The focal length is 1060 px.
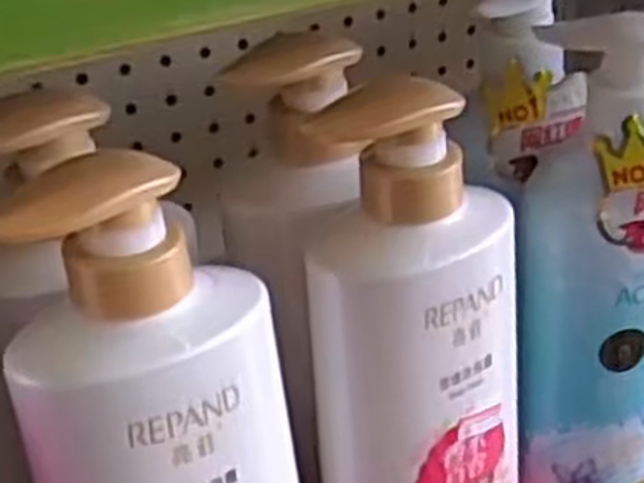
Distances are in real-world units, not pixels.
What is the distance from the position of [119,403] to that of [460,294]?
4.71 inches

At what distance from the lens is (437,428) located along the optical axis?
0.385m

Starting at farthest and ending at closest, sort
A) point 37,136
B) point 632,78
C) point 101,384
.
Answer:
point 632,78 > point 37,136 > point 101,384

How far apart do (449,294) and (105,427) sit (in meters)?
0.121

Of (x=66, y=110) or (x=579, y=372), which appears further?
(x=579, y=372)

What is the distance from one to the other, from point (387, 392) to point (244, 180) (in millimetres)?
98

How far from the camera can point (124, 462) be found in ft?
1.076

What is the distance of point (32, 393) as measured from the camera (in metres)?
0.320

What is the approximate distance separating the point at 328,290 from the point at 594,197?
109 millimetres

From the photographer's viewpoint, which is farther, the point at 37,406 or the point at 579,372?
the point at 579,372

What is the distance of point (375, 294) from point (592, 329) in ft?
0.362

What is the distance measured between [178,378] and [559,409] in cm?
19.1

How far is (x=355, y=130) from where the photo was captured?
0.352 metres

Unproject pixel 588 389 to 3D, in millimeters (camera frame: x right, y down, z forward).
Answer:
(112, 62, 434)

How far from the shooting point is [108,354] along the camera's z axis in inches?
12.64

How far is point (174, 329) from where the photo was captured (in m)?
0.325

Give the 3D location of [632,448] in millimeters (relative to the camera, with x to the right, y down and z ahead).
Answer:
(138, 92, 456)

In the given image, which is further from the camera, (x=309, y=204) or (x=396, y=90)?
(x=309, y=204)

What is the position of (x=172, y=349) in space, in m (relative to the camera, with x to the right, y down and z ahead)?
(-0.044, 0.032, 0.324)

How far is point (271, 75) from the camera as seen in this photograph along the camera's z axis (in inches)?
15.73

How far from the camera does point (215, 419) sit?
33.5 centimetres

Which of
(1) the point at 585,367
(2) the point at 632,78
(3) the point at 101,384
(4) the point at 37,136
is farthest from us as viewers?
(1) the point at 585,367

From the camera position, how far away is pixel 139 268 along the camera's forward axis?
32.0 centimetres
